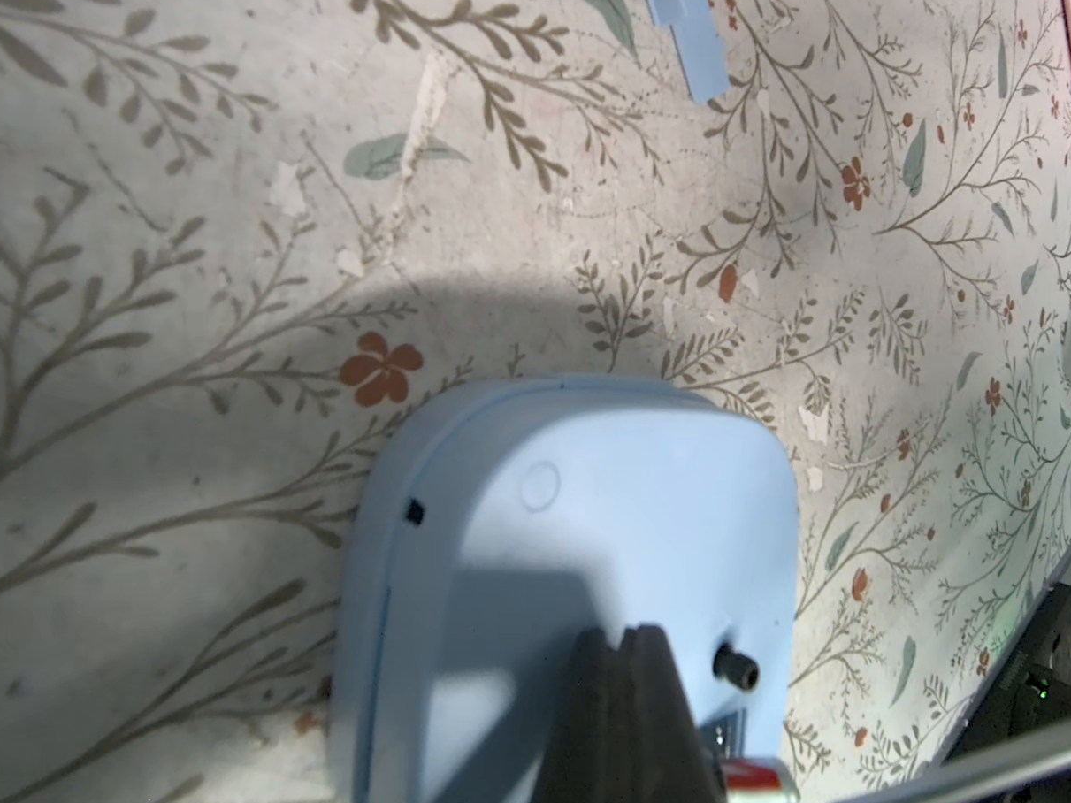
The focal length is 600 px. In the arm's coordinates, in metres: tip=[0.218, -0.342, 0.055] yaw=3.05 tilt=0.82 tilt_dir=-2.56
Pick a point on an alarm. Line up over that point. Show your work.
Alarm: at (571, 516)
Where the gripper would land: (487, 576)
Offset right in the image ~ -0.007 m (measured in the arm's xy plane; from this camera angle, the point appears right of the landing spot)
Offset up in the image ~ 0.023 m
Image right, in the arm's axes = (cos(yaw), sin(yaw)) = (cos(3.05), sin(3.05)) = (-0.996, 0.091)
Image up, in the arm's axes = (-sin(yaw), cos(yaw)) = (-0.091, -0.996)
Move = offset right * image right + offset up * image up = -0.007 * (-0.996, 0.091) + 0.023 * (-0.091, -0.996) = (0.005, -0.024) m
Target = tip + move = (0.218, -0.342) + (0.005, -0.024) = (0.223, -0.366) m
Length of the move = sqrt(0.005**2 + (-0.024)**2) = 0.025 m
Lined up to begin with (within 0.02 m)? 0.025 >= 0.02, so no
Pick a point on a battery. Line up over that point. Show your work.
Battery: at (761, 792)
Where the gripper would land: (487, 576)
Offset right in the image ~ 0.021 m
Offset up in the image ~ -0.021 m
Image right, in the arm's axes = (cos(yaw), sin(yaw)) = (cos(3.05), sin(3.05)) = (-0.996, 0.091)
Image up, in the arm's axes = (-sin(yaw), cos(yaw)) = (-0.091, -0.996)
Move = offset right * image right + offset up * image up = 0.021 * (-0.996, 0.091) + (-0.021) * (-0.091, -0.996) = (-0.019, 0.023) m
Target = tip + move = (0.218, -0.342) + (-0.019, 0.023) = (0.199, -0.319) m
Length of the move = sqrt((-0.019)**2 + 0.023**2) = 0.030 m
Lined up to begin with (within 0.02 m)? 0.030 >= 0.02, so no
